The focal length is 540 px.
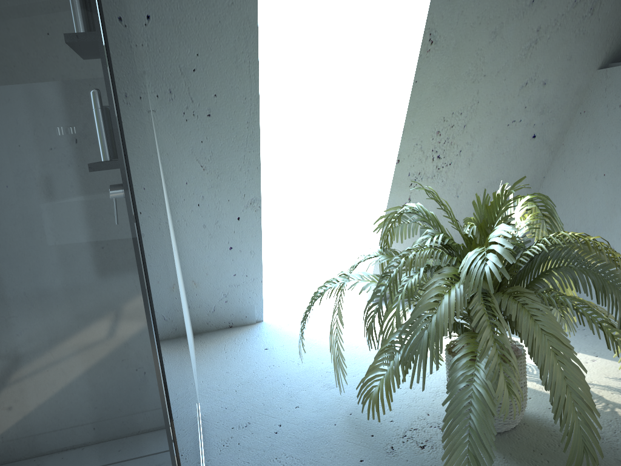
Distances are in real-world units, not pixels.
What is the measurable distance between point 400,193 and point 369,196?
1.05ft

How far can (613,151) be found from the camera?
2.49 meters

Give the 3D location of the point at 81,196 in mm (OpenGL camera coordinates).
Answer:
(-330, 53, -776)

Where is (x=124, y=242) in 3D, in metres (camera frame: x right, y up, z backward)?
(-0.29, -0.01, -0.83)

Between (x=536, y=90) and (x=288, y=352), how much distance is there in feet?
5.73

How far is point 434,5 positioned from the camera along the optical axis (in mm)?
2058

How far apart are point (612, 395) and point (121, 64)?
2.02 metres

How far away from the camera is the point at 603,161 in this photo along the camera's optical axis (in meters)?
2.56

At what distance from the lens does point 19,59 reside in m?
0.71

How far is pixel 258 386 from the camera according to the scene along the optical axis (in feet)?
7.94

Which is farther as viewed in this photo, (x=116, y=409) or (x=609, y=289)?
(x=609, y=289)

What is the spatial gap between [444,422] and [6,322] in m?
1.08

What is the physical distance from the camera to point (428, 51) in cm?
220

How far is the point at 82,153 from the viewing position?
0.78 metres

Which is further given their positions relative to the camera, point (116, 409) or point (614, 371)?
point (614, 371)

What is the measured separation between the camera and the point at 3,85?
0.69 m

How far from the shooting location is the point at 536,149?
2.80m

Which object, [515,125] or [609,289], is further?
[515,125]

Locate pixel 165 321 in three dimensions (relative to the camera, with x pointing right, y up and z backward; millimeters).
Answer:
(-292, -178, -1082)

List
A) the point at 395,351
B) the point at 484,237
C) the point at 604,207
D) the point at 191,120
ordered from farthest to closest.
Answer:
the point at 604,207, the point at 191,120, the point at 484,237, the point at 395,351

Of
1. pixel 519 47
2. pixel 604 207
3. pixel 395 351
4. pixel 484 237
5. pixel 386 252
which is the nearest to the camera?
pixel 395 351

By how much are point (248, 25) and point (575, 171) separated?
5.99 feet

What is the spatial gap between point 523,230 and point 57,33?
1.65m
